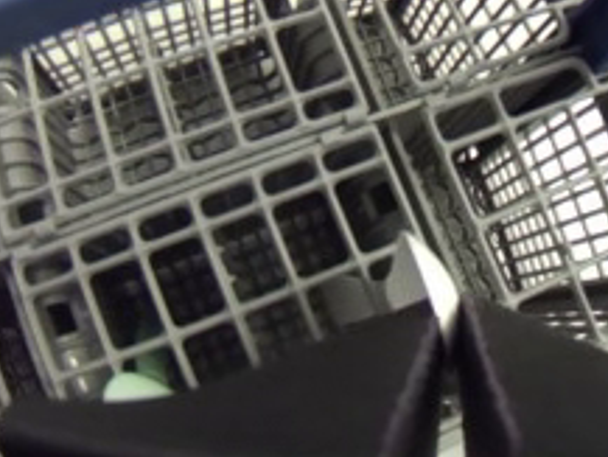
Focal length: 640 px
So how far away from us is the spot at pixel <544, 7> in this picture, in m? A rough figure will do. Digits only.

0.15

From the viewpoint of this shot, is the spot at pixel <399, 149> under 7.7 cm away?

no

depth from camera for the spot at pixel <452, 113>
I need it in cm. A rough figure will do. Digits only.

14

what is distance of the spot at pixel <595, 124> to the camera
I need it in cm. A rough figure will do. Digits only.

27

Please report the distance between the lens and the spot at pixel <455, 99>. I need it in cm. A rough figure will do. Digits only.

14

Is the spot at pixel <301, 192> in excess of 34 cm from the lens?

no

